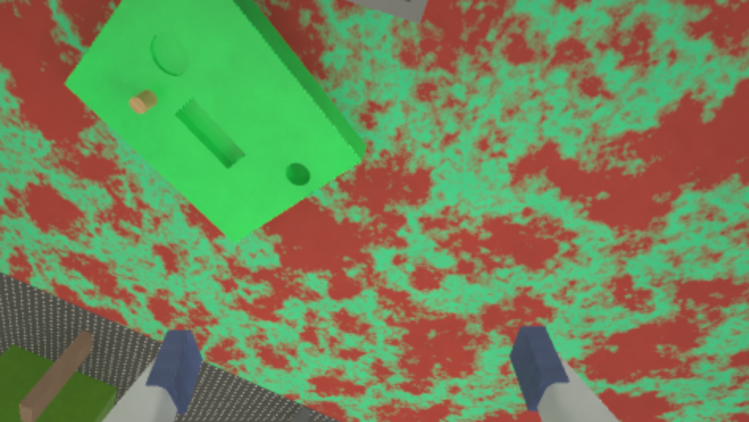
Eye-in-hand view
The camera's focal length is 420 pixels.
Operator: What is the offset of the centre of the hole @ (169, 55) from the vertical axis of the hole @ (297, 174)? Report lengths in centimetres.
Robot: 9.3
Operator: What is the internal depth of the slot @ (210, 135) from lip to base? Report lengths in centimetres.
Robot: 0.8
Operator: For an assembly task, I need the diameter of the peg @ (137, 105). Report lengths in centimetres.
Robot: 0.9
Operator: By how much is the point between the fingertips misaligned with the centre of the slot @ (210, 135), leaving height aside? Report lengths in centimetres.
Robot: 11.0
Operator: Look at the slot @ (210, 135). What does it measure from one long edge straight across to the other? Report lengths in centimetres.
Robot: 1.8
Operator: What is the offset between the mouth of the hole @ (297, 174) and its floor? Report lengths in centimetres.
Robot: 1.1
